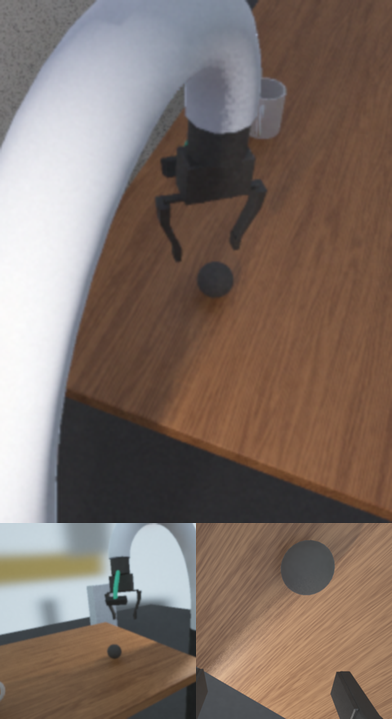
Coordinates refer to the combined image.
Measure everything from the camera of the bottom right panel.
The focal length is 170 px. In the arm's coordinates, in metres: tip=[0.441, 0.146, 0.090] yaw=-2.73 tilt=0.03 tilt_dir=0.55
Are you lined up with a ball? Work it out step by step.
Ball: at (307, 567)
Where the gripper would land: (272, 595)
Offset right in the image ≈ 0.032 m
Offset up in the image ≈ 0.047 m
Image right, in the arm's axes = (cos(yaw), sin(yaw)) = (cos(-2.73), sin(-2.73)) = (-0.916, -0.400)
Image up, in the arm's axes = (-sin(yaw), cos(yaw)) = (0.400, -0.916)
Move = offset right * image right + offset up * image up = 0.032 * (-0.916, -0.400) + 0.047 * (0.400, -0.916) = (-0.011, -0.056) m
Goal = tip + move = (0.441, 0.146) + (-0.011, -0.056) = (0.430, 0.090) m
Length of the move = sqrt((-0.011)^2 + (-0.056)^2) = 0.057 m
Lined up (within 0.02 m)? 0.057 >= 0.02, so no
